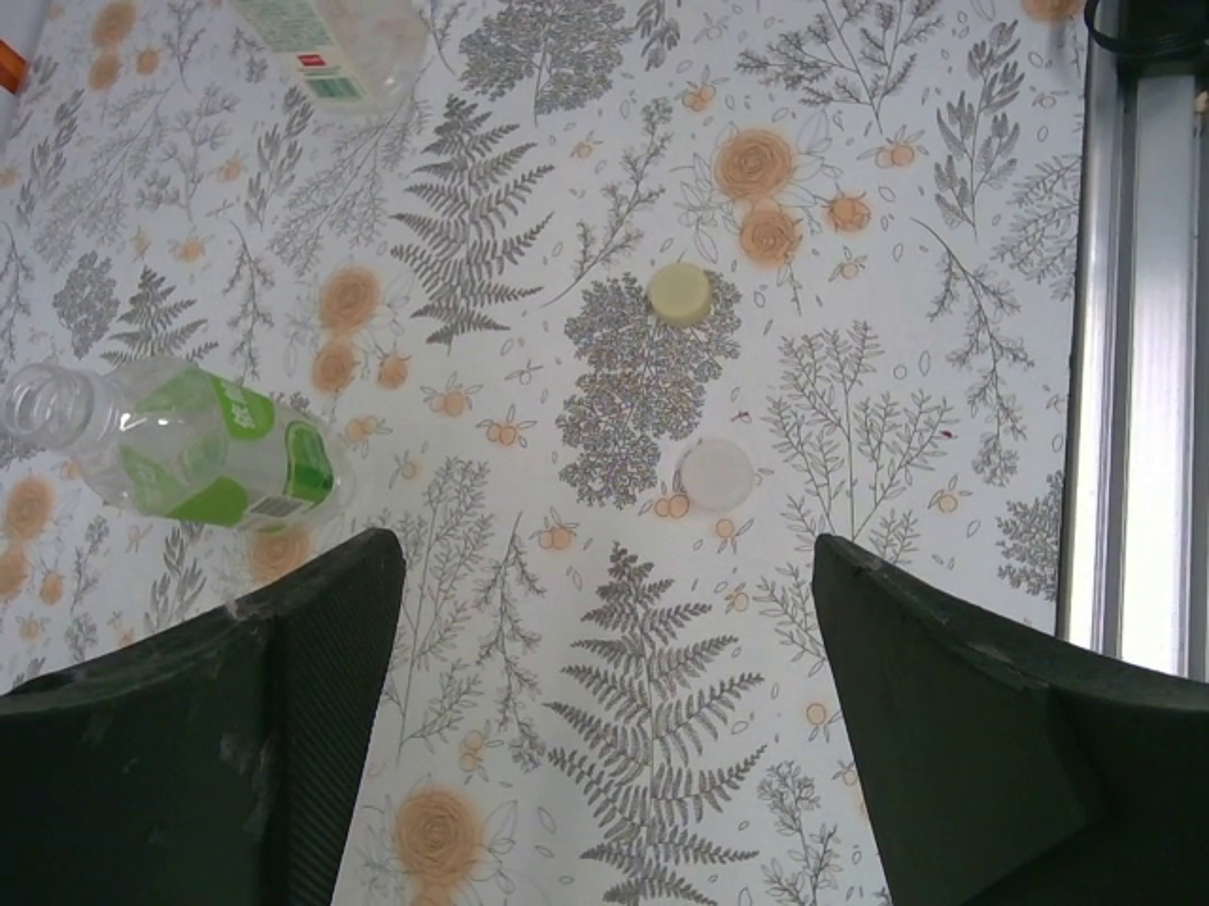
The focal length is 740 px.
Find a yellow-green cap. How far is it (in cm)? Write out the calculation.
Location: (681, 293)
Edges: (681, 261), (681, 327)
Apparent size = 327 - 261 = 66 px
True size ≈ 3.3 cm
Depth = focal length × true size / apparent size = 740 × 3.3 / 66 = 37.0 cm
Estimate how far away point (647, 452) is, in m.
0.361
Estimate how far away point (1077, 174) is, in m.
0.333
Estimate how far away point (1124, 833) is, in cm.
6.2
